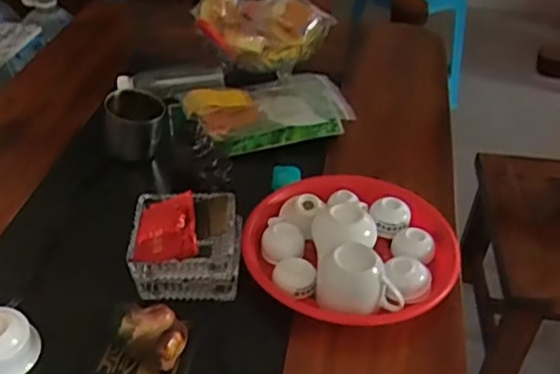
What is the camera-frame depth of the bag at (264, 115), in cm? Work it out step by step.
Opposite edges: (173, 132), (347, 102)
True span parallel to the image plane ≈ 28.6 cm
Span in pixels = √((347 - 173)² + (132 - 102)²) = 177 px
Focal length ≈ 620 px
Depth = focal length × true span / span in pixels = 620 × 28.6 / 177 = 100.2 cm
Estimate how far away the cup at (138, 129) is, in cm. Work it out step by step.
Opposite edges: (133, 88), (133, 161)
True span parallel to the image plane ≈ 11.0 cm
Span in pixels = 161 - 88 = 73 px
Depth = focal length × true span / span in pixels = 620 × 11.0 / 73 = 93.4 cm
